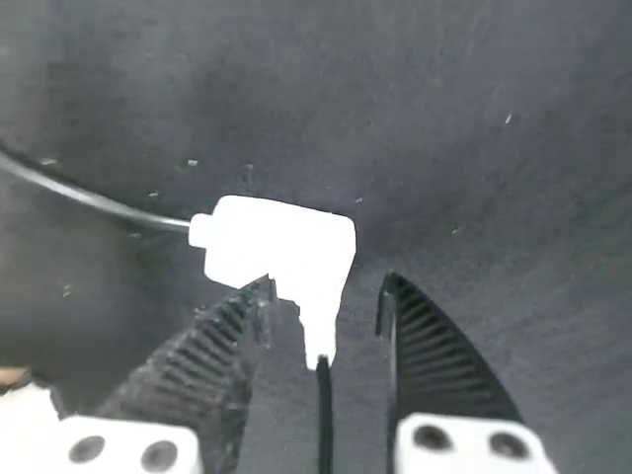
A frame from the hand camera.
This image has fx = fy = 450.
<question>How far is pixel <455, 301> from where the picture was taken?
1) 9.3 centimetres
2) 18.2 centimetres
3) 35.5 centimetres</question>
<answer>2) 18.2 centimetres</answer>
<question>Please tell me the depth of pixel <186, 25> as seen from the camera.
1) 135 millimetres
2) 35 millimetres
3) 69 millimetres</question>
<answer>1) 135 millimetres</answer>
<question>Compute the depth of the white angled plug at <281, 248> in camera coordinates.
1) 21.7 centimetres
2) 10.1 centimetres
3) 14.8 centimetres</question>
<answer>3) 14.8 centimetres</answer>
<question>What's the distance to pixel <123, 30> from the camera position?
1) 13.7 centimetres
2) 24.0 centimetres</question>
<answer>1) 13.7 centimetres</answer>
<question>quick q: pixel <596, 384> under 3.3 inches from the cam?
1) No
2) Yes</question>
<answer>1) No</answer>
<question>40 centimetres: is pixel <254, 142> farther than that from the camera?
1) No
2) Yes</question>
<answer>1) No</answer>
